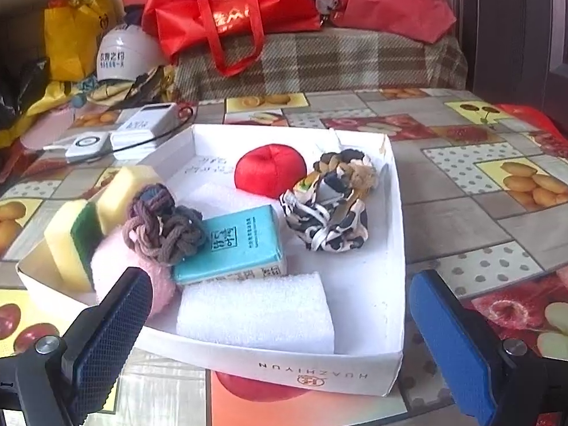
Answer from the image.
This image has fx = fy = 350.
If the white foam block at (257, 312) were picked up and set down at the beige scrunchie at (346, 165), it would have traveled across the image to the right.
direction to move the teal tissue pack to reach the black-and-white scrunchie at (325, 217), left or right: right
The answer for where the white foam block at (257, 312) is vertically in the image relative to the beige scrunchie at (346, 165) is down.
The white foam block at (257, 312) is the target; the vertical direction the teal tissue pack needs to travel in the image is down.
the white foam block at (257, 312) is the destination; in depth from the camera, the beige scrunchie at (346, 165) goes closer
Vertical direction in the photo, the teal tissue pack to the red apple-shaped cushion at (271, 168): up.
